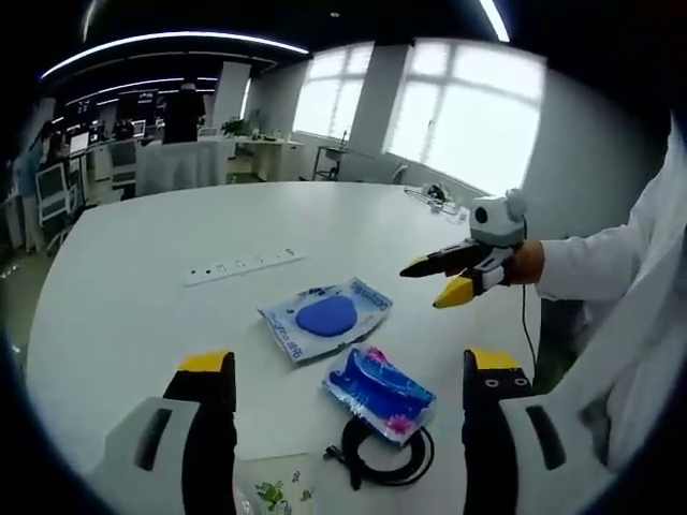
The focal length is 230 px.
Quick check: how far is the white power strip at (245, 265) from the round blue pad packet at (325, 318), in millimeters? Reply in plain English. The distance separating the white power strip at (245, 265) and the round blue pad packet at (325, 318) is roughly 210 millimeters.
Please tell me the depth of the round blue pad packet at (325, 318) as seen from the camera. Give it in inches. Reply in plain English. Measured from the camera, the round blue pad packet at (325, 318) is 14.0 inches away.
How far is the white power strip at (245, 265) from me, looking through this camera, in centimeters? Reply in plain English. Looking through the camera, the white power strip at (245, 265) is about 43.3 centimeters away.
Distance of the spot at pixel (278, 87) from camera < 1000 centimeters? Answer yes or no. Yes
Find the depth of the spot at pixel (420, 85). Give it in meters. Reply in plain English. The camera is separated from the spot at pixel (420, 85) by 2.072 meters.
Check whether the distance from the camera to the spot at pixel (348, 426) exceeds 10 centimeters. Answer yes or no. Yes
